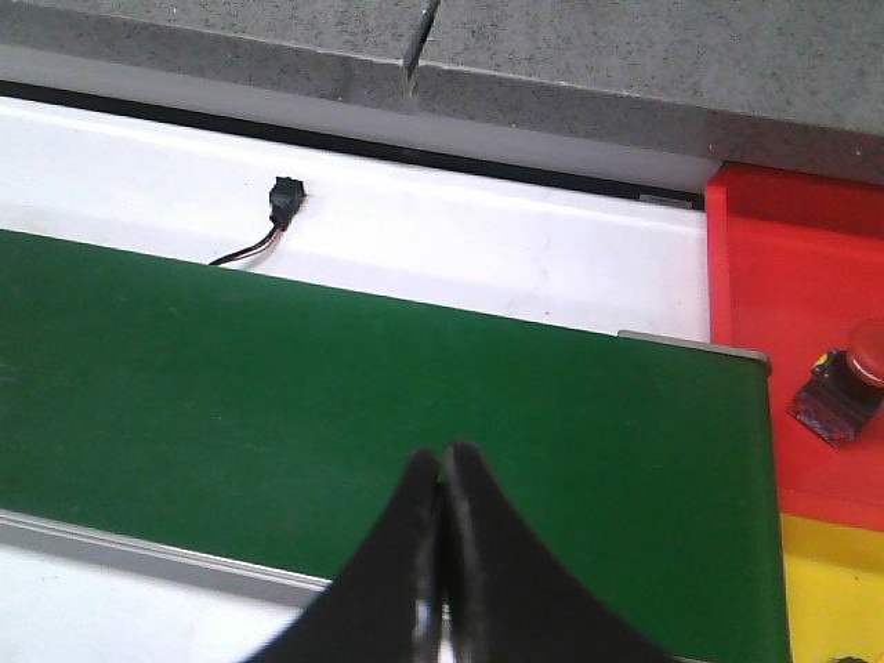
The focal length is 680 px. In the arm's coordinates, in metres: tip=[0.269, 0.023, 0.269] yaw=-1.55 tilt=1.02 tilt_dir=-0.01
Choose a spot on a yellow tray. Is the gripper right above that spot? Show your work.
Yellow tray: pixel (833, 560)
Where the gripper would land: below the picture
Error right in the picture ≈ 0.206 m
Error up in the picture ≈ 0.069 m
Picture right, in the arm's axes = (cos(yaw), sin(yaw)) = (cos(-1.55), sin(-1.55)) = (0.021, -1.000)
Picture up, in the arm's axes = (-sin(yaw), cos(yaw)) = (1.000, 0.021)
Move = error right × picture right + error up × picture up = 0.206 × (0.021, -1.000) + 0.069 × (1.000, 0.021) = (0.073, -0.205) m
Goal = tip + move = (0.269, 0.023) + (0.073, -0.205) = (0.342, -0.182) m
Distance to move = √(0.073² + (-0.205)²) = 0.218 m
Lined up (within 0.02 m)? 0.218 ≥ 0.02, so no
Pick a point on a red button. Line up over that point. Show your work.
Red button: pixel (866, 337)
Where the gripper would land: below the picture
Error right in the picture ≈ 0.221 m
Error up in the picture ≈ 0.157 m
Picture right, in the arm's axes = (cos(yaw), sin(yaw)) = (cos(-1.55), sin(-1.55)) = (0.021, -1.000)
Picture up, in the arm's axes = (-sin(yaw), cos(yaw)) = (1.000, 0.021)
Move = error right × picture right + error up × picture up = 0.221 × (0.021, -1.000) + 0.157 × (1.000, 0.021) = (0.162, -0.218) m
Goal = tip + move = (0.269, 0.023) + (0.162, -0.218) = (0.431, -0.195) m
Distance to move = √(0.162² + (-0.218)²) = 0.272 m
Lined up before moving (within 0.02 m)? 0.272 ≥ 0.02, so no
